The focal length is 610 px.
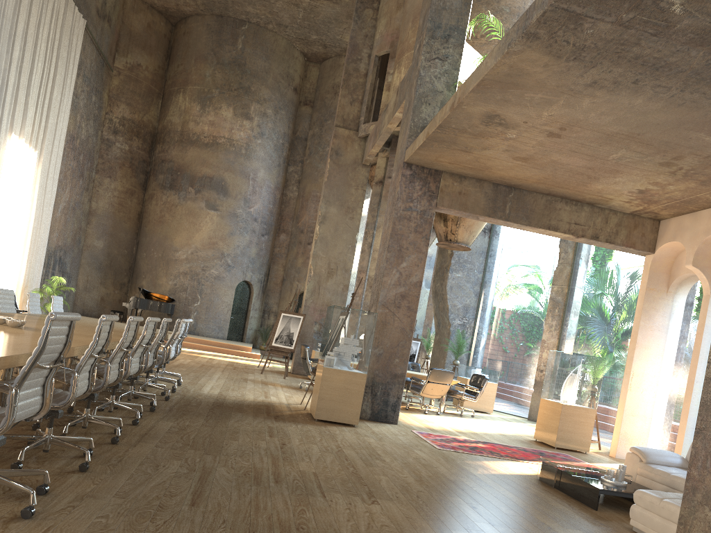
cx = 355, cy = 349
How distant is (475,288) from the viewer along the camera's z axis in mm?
15973

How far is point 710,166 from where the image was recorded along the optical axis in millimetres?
7120

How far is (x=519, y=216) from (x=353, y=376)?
3.69 metres

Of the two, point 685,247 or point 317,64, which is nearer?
point 685,247

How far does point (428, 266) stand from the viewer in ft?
81.8

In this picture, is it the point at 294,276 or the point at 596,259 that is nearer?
the point at 294,276

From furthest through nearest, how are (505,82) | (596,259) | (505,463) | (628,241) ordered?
(596,259) → (628,241) → (505,463) → (505,82)

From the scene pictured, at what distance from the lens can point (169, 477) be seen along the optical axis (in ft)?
13.6

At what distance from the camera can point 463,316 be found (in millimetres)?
15963

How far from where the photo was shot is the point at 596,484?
18.8 feet

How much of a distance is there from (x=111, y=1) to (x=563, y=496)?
69.2 ft

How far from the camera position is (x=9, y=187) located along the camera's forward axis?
46.4 ft

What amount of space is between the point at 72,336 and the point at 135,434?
2.20 meters

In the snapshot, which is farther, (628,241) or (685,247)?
(628,241)

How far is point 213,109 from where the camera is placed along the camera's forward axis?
2146 centimetres

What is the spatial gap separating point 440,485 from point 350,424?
3.03m

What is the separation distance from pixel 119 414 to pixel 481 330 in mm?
24543

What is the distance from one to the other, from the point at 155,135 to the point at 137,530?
22.6 m

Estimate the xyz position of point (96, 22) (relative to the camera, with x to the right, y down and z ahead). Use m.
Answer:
(-7.89, -9.93, 18.56)

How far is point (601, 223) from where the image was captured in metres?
9.53

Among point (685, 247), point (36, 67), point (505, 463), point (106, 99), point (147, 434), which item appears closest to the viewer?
point (147, 434)

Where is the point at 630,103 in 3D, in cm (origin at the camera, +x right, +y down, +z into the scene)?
(266, -237, 589)

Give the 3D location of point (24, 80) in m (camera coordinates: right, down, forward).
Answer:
(-7.62, -6.18, 14.06)
